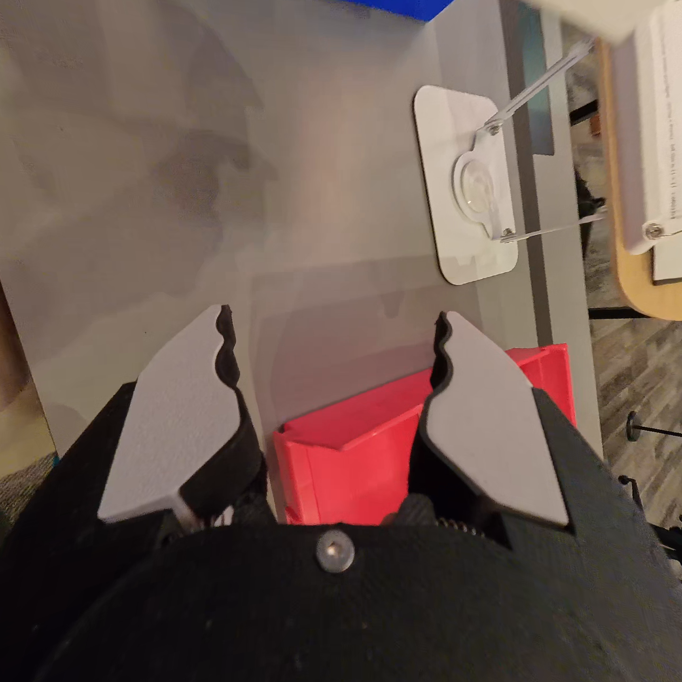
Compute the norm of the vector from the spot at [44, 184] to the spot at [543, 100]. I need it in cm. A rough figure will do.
66 centimeters
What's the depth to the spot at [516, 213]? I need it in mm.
464 millimeters
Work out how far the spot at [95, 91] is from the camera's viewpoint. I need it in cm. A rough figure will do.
20 centimeters
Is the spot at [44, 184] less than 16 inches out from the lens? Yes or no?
yes
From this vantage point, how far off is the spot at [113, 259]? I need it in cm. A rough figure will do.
20 centimeters
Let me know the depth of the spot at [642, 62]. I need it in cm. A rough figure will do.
23 centimeters
